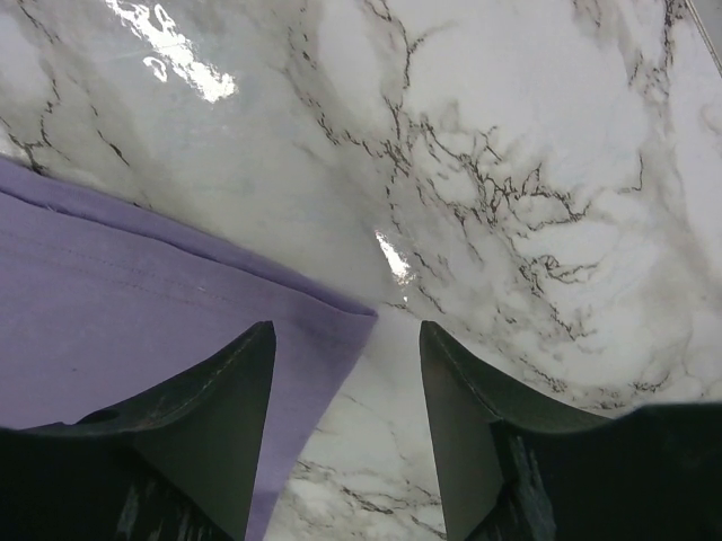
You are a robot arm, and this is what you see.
camera proximity the point at <569, 343> vs the point at <163, 44>	the point at <163, 44>
point-to-point distance the point at <142, 62>–the point at <569, 343>	0.201 metres
closer to viewer the point at <142, 62> vs the point at <354, 389>	the point at <142, 62>
